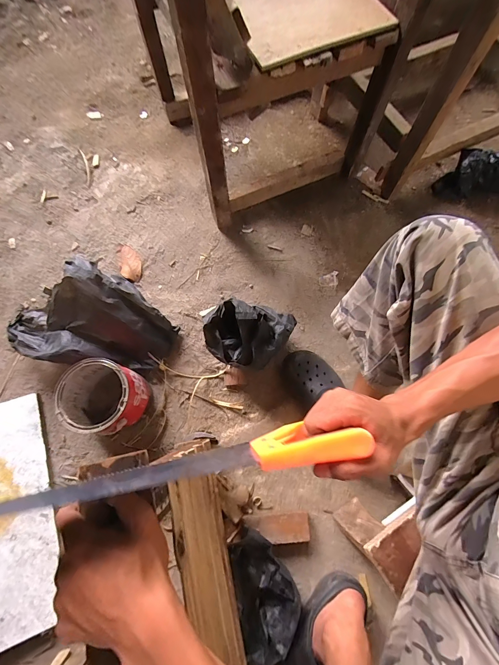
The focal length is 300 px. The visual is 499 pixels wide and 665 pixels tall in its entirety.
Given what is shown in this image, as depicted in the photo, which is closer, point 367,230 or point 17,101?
point 367,230

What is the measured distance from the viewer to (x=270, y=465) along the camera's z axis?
9.74 inches

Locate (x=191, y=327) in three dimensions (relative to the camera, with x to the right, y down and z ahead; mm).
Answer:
(-165, -14, 837)

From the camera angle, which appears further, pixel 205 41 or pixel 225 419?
pixel 225 419

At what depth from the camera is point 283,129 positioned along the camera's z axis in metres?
1.03

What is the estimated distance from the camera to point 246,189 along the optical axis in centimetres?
88.6

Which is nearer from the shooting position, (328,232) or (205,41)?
(205,41)

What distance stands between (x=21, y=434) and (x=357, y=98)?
1280 mm

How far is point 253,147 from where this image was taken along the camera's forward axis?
102.1 centimetres

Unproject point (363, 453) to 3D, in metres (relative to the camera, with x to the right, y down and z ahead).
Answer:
(0.099, 0.104, 0.255)

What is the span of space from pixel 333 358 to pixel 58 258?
0.86 m

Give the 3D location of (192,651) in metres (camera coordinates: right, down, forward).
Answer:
(-0.042, 0.234, 0.216)

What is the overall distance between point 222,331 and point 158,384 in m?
0.23

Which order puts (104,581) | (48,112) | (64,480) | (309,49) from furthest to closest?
(48,112) > (64,480) > (309,49) > (104,581)

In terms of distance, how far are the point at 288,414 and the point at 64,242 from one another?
0.84m

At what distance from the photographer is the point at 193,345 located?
0.82m

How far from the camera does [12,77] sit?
1094mm

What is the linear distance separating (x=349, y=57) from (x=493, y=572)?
2.858 ft

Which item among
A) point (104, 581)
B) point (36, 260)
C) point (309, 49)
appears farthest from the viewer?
point (36, 260)

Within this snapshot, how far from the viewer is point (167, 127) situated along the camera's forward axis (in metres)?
1.04

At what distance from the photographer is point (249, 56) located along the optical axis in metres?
0.58

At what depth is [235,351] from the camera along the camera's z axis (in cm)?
70.8

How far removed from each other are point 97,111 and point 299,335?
108.4 cm
